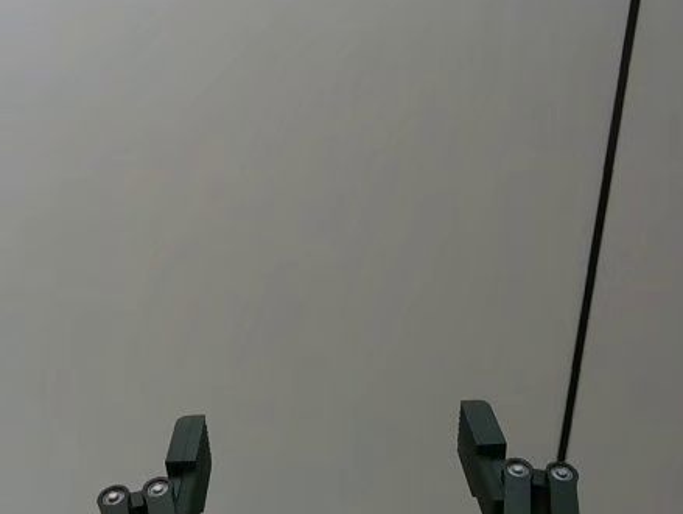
Pixel (520,130): more than 600 mm from the lens or not?
Answer:
No.
For this image, determine the depth of pixel (431,215). Use mm.
Answer:
302 mm.
What distance separates pixel (339,35) from the camera, in mm?
Answer:
312 mm.
